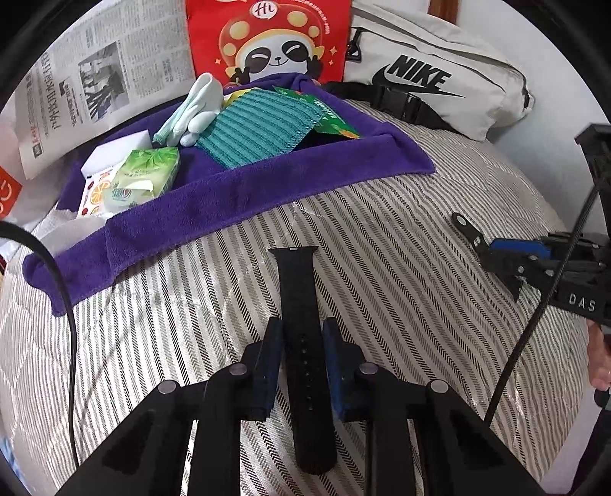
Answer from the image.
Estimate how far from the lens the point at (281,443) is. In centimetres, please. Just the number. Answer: 9.5
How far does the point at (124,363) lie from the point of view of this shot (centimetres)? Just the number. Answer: 11.0
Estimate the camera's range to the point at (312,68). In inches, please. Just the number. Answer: 10.4
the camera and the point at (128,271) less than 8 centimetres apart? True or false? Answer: false
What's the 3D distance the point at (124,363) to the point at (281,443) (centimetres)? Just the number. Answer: 10.9
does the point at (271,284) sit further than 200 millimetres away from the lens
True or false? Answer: false
